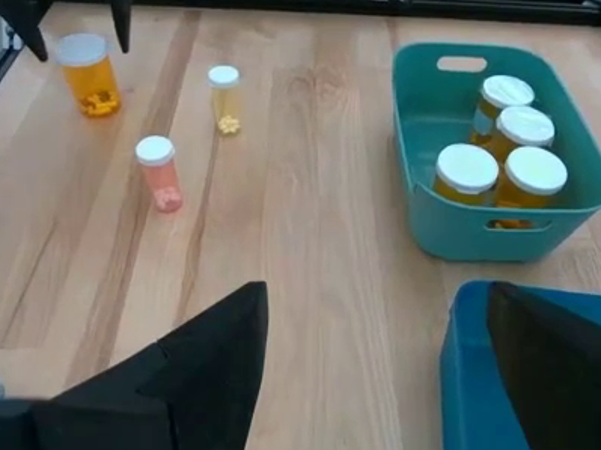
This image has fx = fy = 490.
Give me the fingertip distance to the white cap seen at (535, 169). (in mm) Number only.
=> 295
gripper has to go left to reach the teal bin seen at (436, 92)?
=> No.
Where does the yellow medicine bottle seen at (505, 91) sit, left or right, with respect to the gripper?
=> right
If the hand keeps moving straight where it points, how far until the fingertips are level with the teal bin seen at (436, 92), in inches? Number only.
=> 15.6
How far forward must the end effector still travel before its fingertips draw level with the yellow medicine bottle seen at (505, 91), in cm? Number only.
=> 33.9
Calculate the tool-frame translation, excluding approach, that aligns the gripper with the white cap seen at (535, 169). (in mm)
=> right by 142 and down by 39
